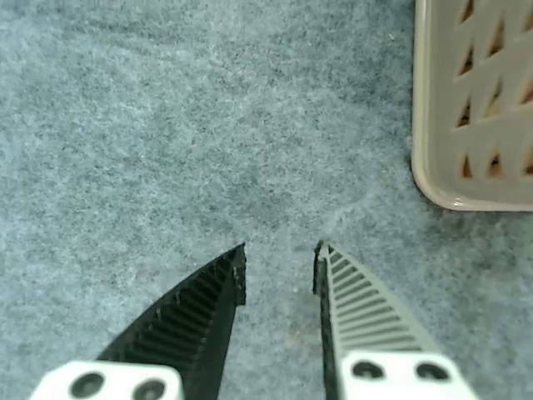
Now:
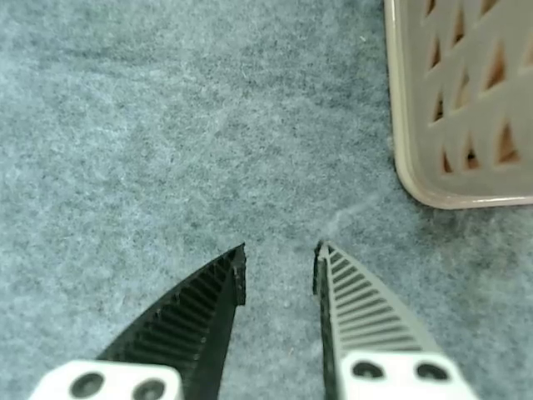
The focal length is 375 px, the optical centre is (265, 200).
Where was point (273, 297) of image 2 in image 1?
[283, 282]
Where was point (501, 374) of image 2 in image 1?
[492, 369]
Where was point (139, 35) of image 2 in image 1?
[168, 12]
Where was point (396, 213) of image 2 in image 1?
[407, 210]
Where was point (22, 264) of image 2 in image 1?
[38, 233]
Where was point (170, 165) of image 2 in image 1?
[191, 147]
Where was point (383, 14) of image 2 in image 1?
[413, 13]
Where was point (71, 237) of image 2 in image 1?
[87, 210]
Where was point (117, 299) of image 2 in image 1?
[130, 273]
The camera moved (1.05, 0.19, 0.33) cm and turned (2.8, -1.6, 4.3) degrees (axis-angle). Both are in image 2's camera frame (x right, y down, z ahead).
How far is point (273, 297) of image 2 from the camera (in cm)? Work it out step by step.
Match in image 1: (283, 282)
Lens distortion: small
With the camera's turn undone = (283, 282) rotated by (-2.8, 1.6, -4.3) degrees = (301, 300)
Disparity in x = 301 - 273 = 28 px
Pixels from centre = 301 - 265 = 36 px
Depth = (focal length * move right - pixels from centre * move ahead) / disparity = (375 * 1.05 - 36 * 0.33) / 28 = (393.75 - 11.88) / 28 = 381.87 / 28 = 13.6 cm
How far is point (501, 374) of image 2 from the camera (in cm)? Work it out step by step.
Match in image 1: (492, 369)
Lens distortion: small
With the camera's turn undone = (492, 369) rotated by (-2.8, 1.6, -4.3) degrees = (525, 376)
Disparity in x = 525 - 501 = 24 px
Pixels from centre = 525 - 265 = 260 px
Depth = (focal length * move right - pixels from centre * move ahead) / disparity = (375 * 1.05 - 260 * 0.33) / 24 = (393.75 - 85.8) / 24 = 307.95 / 24 = 12.8 cm
